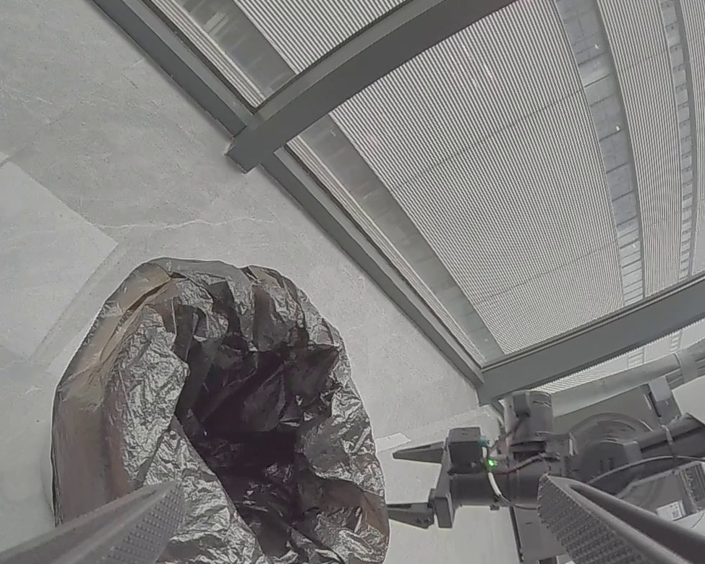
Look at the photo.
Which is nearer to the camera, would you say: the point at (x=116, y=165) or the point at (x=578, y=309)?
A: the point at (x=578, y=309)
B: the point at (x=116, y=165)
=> B
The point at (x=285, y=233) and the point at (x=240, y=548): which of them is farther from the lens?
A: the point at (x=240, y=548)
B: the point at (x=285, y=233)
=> B
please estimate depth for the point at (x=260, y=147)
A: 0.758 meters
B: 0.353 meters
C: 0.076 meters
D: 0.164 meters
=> A
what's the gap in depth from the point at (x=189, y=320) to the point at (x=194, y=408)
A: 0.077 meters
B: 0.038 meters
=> A
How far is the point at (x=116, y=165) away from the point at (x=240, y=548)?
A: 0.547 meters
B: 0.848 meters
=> A
